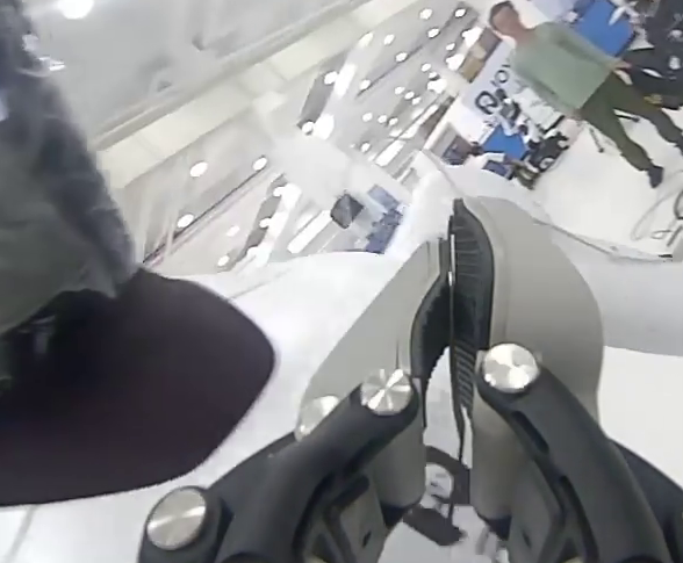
> Let me know the depth of the surface at (50, 480). Give it in cm.
roughly 23.0 cm
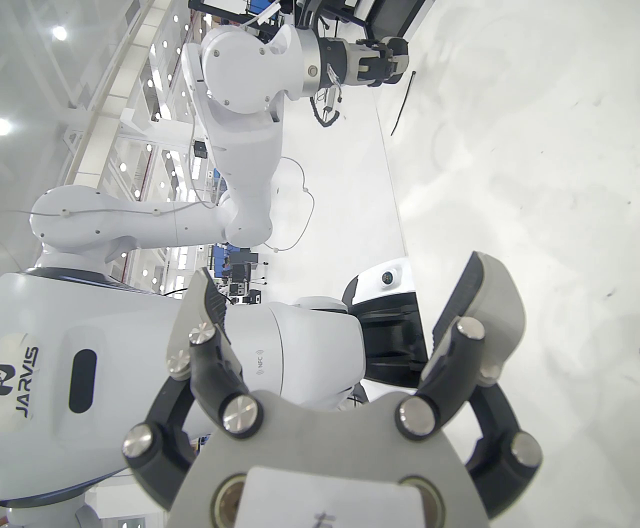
> Let me know the depth of the surface at (320, 316). Give it in cm.
roughly 48.1 cm
